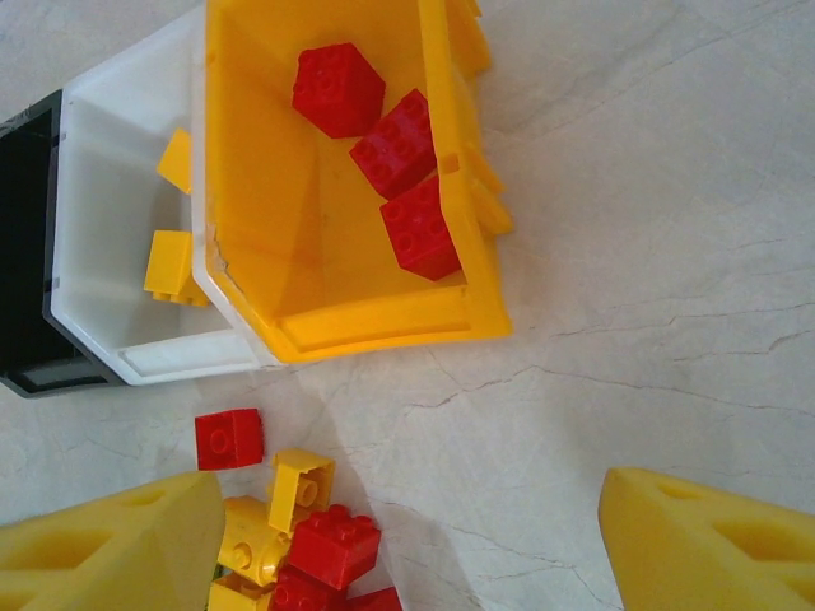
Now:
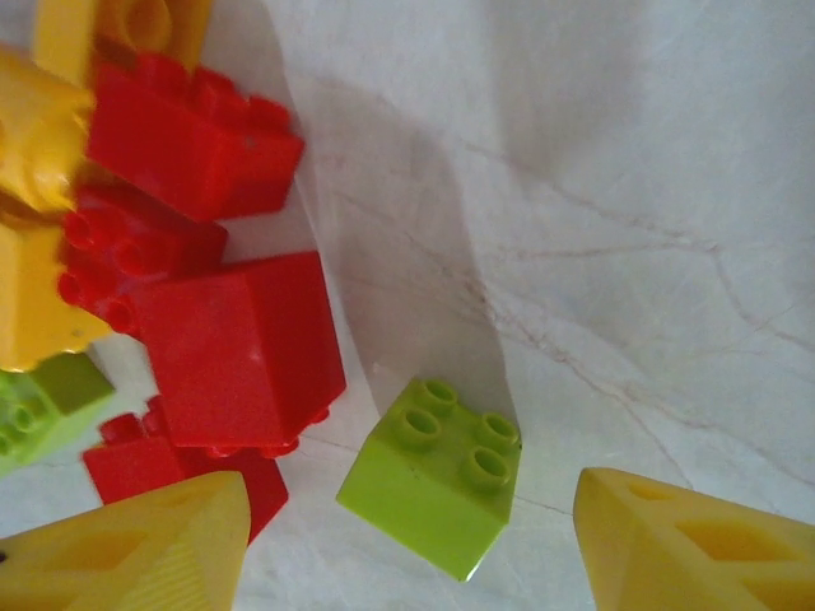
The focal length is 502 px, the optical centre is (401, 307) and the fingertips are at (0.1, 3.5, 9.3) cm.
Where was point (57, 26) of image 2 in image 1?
[280, 510]
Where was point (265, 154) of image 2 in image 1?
[364, 548]
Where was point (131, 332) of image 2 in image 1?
out of view
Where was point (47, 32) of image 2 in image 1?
[276, 513]
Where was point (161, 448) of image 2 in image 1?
out of view
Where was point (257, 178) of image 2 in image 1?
[362, 559]
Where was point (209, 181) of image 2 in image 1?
[342, 571]
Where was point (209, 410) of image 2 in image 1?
out of view
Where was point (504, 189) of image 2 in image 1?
[473, 545]
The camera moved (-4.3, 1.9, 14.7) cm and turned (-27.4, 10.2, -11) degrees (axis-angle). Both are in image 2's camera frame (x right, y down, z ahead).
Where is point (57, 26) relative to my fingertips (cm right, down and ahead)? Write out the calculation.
In image 1: (280, 510)
Lens distortion: small
Corrected for the turn = (280, 510) rotated by (27.4, -10.2, 11) degrees = (176, 230)
Shift in y = 230 − 26 = 204 px
Pixels from centre = 230 − 307 = -77 px
Depth = (focal length × move down − pixels from centre × move ahead) ÷ shift = (502 × 1.9 − (-77) × 14.7) ÷ 204 = (953.8 − (-1131.9)) ÷ 204 = 2085.7 ÷ 204 = 10.2 cm
Right of the camera = (x − centre x) × depth ÷ focal length = (57 − 401) × 10.2 ÷ 502 = -7.0 cm
Down from the camera = (y − centre y) × depth ÷ focal length = (26 − 307) × 10.2 ÷ 502 = -5.7 cm
Offset = (right, down, depth) − fingertips = (-7.0, -5.7, 10.2) − (0.1, 3.5, 9.3) = (-7.1, -9.2, 0.9) cm
Between the fingers? no
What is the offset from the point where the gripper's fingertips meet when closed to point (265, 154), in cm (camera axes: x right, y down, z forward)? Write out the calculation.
In image 1: (364, 548)
Lens distortion: small
Corrected for the turn = (364, 548) rotated by (27.4, -10.2, 11) degrees = (258, 277)
Shift in y = 277 − 154 = 123 px
Pixels from centre = 277 − 307 = -30 px
Depth = (focal length × move down − pixels from centre × move ahead) ÷ shift = (502 × 1.9 − (-30) × 14.7) ÷ 123 = (953.8 − (-441)) ÷ 123 = 1394.8 ÷ 123 = 11.3 cm
Right of the camera = (x − centre x) × depth ÷ focal length = (265 − 401) × 11.3 ÷ 502 = -3.1 cm
Down from the camera = (y − centre y) × depth ÷ focal length = (154 − 307) × 11.3 ÷ 502 = -3.4 cm
Offset = (right, down, depth) − fingertips = (-3.1, -3.4, 11.3) − (0.1, 3.5, 9.3) = (-3.2, -6.9, 2.0) cm
Between the fingers? no
